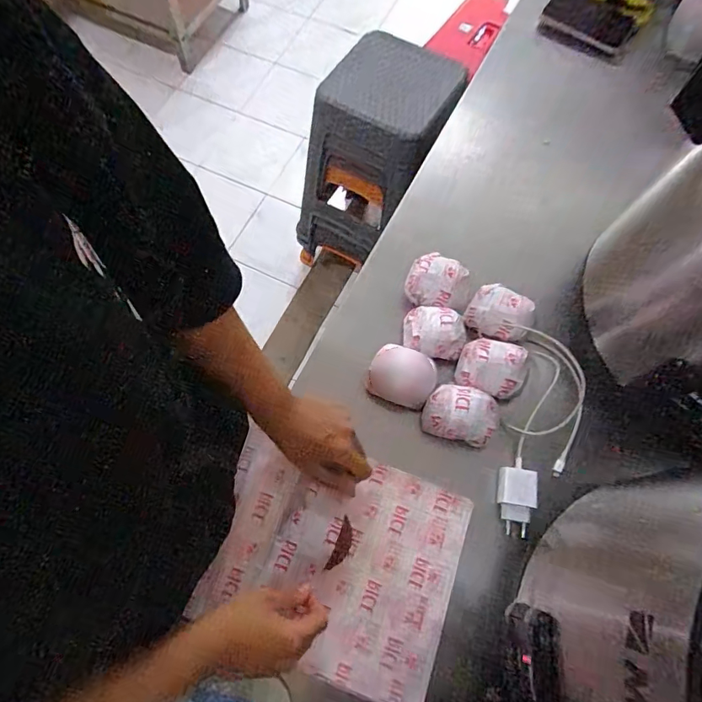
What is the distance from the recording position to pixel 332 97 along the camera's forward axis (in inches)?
44.47

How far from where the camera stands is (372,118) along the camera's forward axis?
1.120m

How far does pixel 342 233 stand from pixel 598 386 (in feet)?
3.267

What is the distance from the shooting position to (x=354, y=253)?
5.032ft

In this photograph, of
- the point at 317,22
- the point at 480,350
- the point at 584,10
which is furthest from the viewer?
the point at 317,22

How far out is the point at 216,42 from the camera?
2.302 metres

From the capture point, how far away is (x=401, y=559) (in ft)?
1.815

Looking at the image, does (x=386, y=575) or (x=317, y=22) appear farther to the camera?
(x=317, y=22)

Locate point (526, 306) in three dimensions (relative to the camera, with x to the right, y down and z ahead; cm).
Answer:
(22.4, -5.5, 63.7)

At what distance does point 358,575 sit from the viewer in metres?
0.545

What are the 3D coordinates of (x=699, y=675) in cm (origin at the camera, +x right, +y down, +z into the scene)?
(20.9, 19.7, 28.8)

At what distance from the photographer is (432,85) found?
47.10 inches

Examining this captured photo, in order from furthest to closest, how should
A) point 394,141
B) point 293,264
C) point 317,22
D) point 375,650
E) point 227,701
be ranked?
point 317,22 → point 293,264 → point 394,141 → point 375,650 → point 227,701

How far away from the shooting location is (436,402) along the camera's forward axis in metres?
0.589

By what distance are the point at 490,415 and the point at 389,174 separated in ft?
2.681

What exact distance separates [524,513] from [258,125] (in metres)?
1.950

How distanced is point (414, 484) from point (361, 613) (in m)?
0.164

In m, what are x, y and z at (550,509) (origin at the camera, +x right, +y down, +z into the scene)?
(0.244, 0.198, 0.590)

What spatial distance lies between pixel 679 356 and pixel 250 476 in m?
0.503

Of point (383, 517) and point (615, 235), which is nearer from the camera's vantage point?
point (383, 517)

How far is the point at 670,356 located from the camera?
21.69 inches

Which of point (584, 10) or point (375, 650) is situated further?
point (584, 10)

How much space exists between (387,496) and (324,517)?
3.64 inches
